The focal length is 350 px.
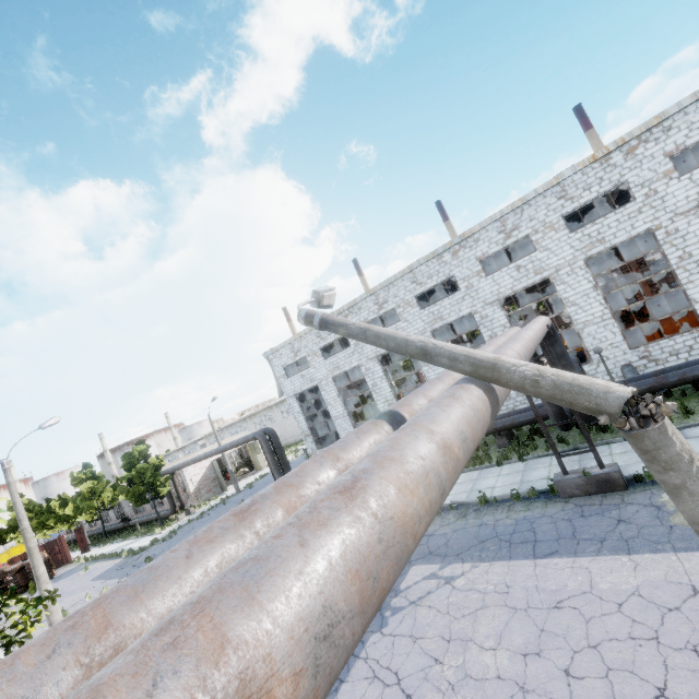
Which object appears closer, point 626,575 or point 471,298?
point 626,575

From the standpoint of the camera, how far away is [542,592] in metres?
7.69

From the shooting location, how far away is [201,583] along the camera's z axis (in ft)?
6.18

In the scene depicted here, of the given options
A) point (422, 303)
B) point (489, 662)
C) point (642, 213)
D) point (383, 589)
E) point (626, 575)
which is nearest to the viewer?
point (383, 589)

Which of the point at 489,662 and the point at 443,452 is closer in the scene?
the point at 443,452

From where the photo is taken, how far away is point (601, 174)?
17047mm

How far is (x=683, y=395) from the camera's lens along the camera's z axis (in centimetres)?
1417

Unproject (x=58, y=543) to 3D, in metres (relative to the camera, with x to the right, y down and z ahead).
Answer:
(-32.77, 21.82, 39.34)

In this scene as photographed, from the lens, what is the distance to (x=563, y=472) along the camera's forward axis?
10906mm

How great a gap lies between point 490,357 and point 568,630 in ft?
21.0

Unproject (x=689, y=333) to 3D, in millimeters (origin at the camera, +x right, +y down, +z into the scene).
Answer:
(15788, -735, 16219)

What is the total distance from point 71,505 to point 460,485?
53744mm

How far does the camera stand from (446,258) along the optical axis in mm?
21625

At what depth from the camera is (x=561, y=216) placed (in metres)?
18.2

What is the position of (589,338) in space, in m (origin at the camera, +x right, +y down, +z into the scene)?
(12.56, -0.60, 18.31)

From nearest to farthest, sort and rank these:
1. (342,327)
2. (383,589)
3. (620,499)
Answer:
(383,589)
(342,327)
(620,499)

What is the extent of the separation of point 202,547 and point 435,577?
9.84 meters

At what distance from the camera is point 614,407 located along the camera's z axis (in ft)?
10.7

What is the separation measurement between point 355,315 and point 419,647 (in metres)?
20.3

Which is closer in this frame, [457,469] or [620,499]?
[457,469]

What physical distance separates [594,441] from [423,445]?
1476 cm

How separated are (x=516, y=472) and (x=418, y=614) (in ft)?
24.5

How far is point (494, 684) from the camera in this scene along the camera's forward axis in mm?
6191
